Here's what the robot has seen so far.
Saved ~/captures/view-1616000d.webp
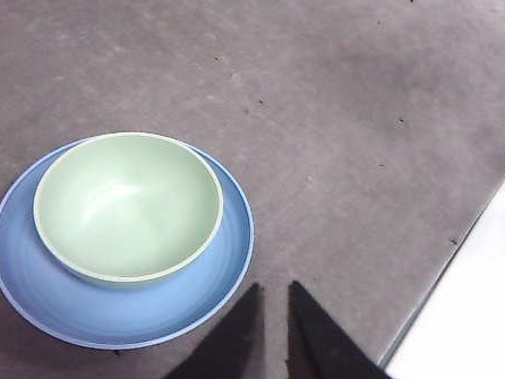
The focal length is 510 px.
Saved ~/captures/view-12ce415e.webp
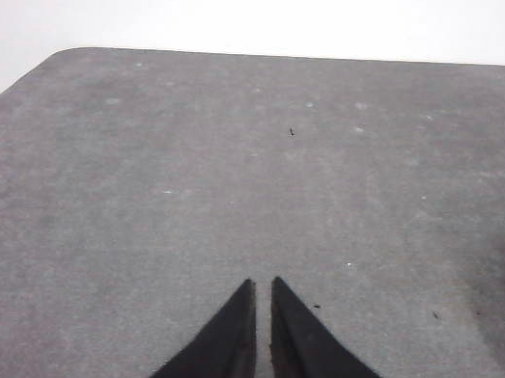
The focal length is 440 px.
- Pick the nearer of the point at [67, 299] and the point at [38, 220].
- The point at [67, 299]
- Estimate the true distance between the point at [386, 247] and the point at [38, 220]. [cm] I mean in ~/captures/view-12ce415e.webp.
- 26.4 cm
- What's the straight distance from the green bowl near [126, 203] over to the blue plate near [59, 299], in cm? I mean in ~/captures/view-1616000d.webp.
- 9.9 cm
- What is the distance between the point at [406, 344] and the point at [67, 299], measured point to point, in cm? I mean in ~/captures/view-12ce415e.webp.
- 20.6 cm
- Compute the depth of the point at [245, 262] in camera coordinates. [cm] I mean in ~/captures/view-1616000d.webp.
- 42.0 cm
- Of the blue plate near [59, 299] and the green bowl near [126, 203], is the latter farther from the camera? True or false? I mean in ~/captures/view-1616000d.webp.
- True
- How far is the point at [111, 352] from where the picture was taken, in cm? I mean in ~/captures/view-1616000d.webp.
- 38.8 cm
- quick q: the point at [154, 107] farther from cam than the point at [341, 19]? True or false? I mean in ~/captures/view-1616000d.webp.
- False
